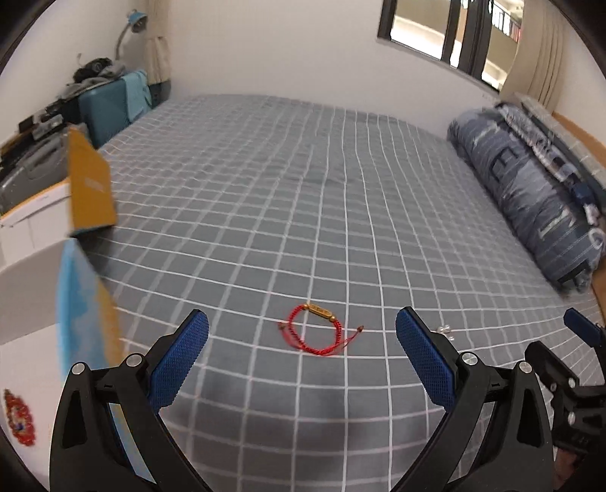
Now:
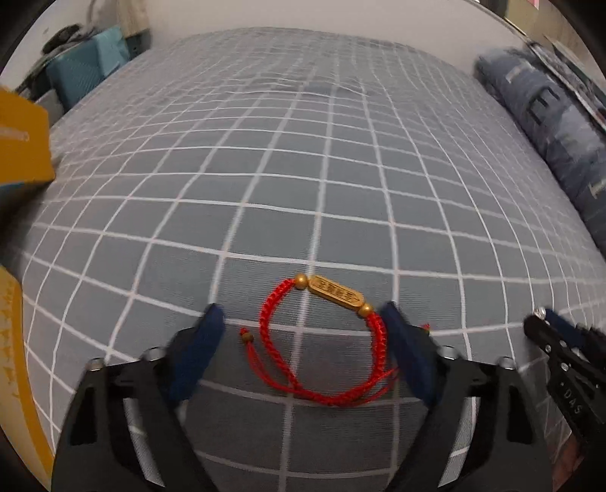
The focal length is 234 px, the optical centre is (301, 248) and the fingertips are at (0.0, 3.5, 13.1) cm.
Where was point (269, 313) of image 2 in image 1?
[291, 318]
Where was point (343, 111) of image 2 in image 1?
[329, 204]
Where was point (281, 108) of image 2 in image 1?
[289, 199]
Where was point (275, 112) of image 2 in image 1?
[286, 204]
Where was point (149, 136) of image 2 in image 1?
[203, 211]
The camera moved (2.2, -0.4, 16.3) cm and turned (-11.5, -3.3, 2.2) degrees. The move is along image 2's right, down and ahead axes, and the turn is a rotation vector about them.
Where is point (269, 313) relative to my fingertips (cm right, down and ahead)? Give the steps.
Match in image 1: (291, 318)
Lens distortion: small
With the camera's turn undone = (291, 318) rotated by (11.5, 3.3, -2.2) degrees = (306, 269)
Shift in y = 269 - 313 = -44 px
Pixels from centre = 269 - 248 = 21 px
Depth = (focal length * move down - pixels from centre * move ahead) / shift = (234 * (-0.4) - 21 * 16.3) / (-44) = (-93.6 - 342.3) / (-44) = -435.9 / (-44) = 9.9 cm
Right of the camera ~ -1.4 cm
Down from the camera ~ 2.9 cm
From the fingertips = (right, down, depth) - fingertips = (-1.4, 2.9, 9.9) - (0.0, 3.5, 13.1) = (-1.4, -0.6, -3.2) cm
Between the fingers? maybe
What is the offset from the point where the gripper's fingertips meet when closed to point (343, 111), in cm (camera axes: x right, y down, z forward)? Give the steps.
Match in image 1: (329, 204)
Lens distortion: too large to triangulate
Estimated depth ~ 26.1 cm
Right of the camera ~ 5.4 cm
Down from the camera ~ -17.7 cm
From the fingertips = (right, down, depth) - fingertips = (5.4, -17.7, 26.1) - (0.0, 3.5, 13.1) = (5.4, -21.2, 13.0) cm
Between the fingers? no
